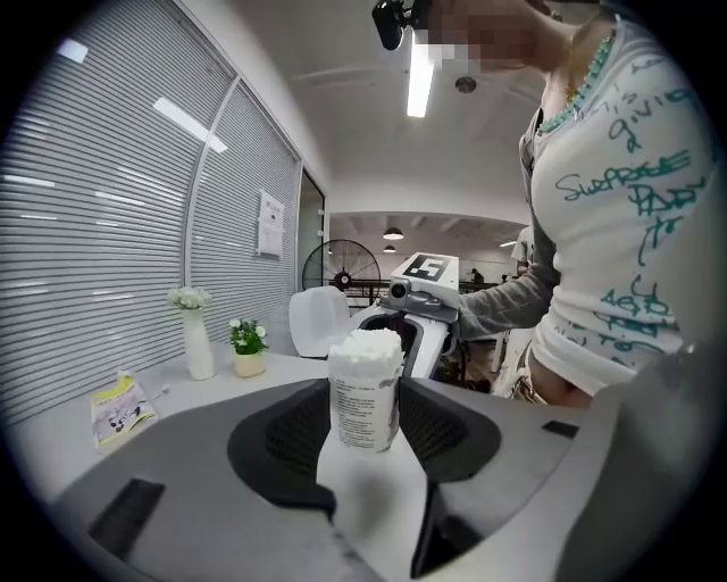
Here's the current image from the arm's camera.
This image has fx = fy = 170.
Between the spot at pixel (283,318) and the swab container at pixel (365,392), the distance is 167 cm.
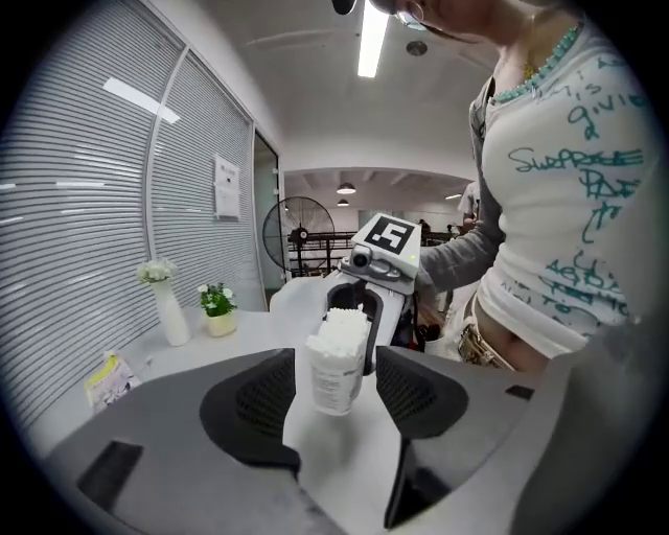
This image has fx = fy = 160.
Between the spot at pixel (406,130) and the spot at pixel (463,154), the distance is 130 cm.
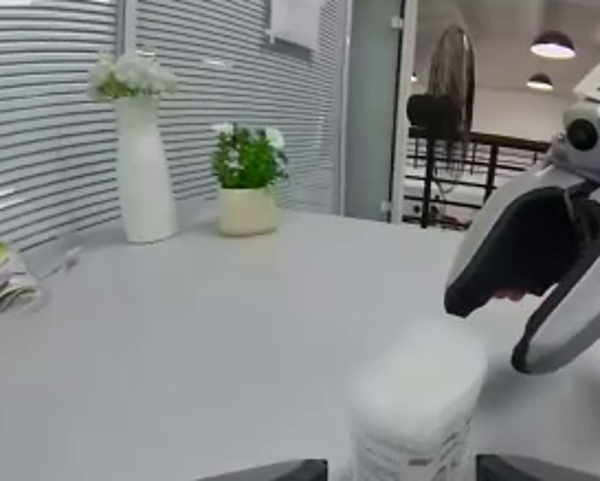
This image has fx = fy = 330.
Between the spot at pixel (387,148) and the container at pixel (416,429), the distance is 268 cm.
